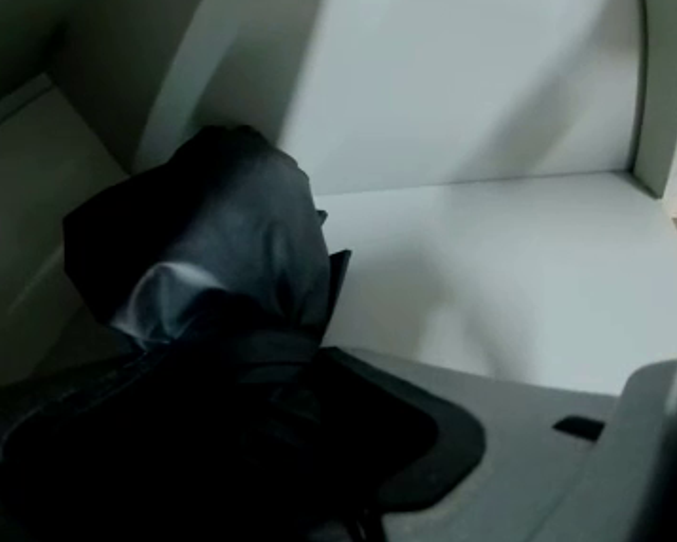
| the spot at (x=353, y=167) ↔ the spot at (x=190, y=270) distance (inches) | 4.8 |
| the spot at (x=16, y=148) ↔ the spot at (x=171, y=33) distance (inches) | 8.0 |
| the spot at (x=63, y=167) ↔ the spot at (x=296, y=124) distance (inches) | 9.5 |
